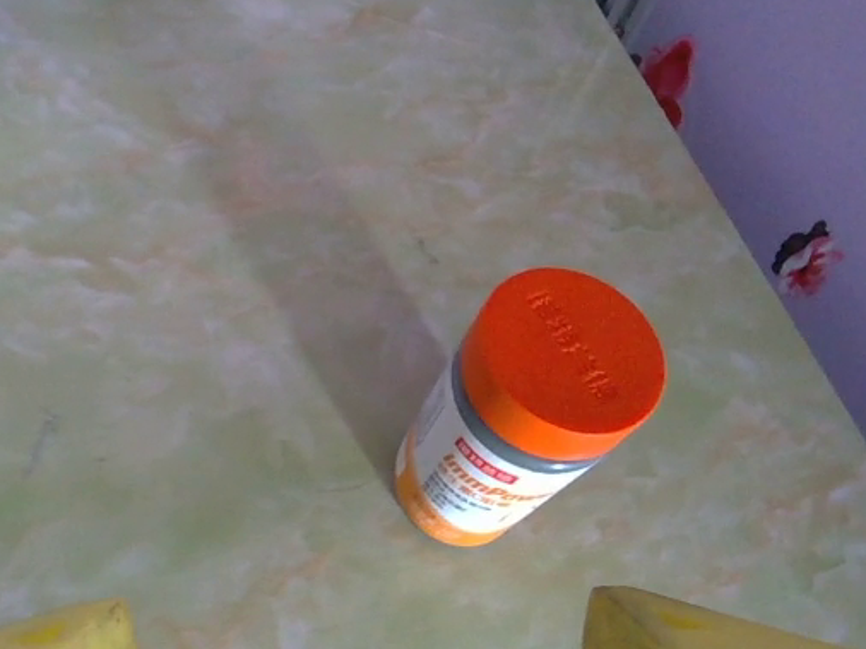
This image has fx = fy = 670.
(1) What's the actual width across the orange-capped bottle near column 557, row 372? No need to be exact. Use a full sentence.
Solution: The width of the orange-capped bottle near column 557, row 372 is 2 inches.
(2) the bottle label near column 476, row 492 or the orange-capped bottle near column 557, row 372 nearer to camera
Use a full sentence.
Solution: Looking at the bottle label near column 476, row 492 and the orange-capped bottle near column 557, row 372, what sits nearer the lens is the orange-capped bottle.
